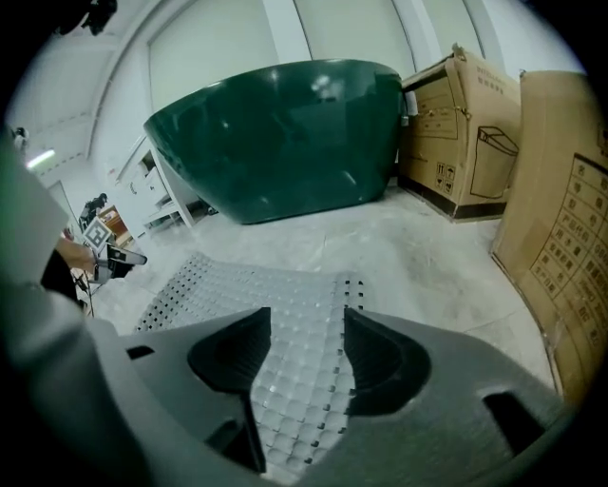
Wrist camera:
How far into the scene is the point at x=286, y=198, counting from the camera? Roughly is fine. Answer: 55 centimetres
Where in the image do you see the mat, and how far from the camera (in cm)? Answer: x=238, y=286, 34 centimetres
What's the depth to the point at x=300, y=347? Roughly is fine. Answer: 21 centimetres
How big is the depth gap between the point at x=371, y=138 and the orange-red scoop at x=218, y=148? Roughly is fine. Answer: There isn't an orange-red scoop in this view.
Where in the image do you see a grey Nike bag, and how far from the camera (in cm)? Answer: I'd need a view that shows the grey Nike bag, and this one doesn't.
